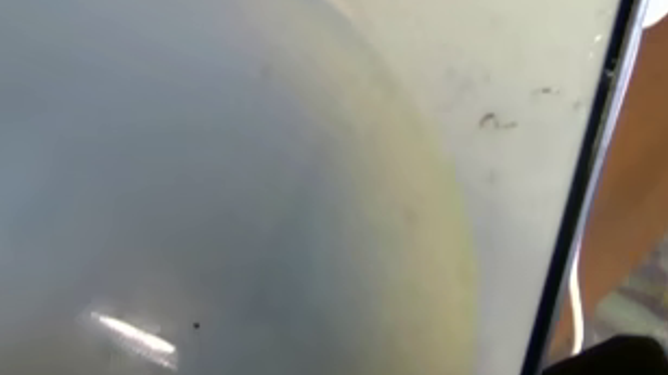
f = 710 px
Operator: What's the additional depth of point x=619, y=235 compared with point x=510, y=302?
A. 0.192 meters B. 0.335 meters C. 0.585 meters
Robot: C
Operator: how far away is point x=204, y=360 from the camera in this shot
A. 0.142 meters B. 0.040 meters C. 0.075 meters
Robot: C
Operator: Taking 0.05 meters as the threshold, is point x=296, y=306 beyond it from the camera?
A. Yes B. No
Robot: A
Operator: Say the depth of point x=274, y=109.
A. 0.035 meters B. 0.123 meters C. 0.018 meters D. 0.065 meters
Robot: D
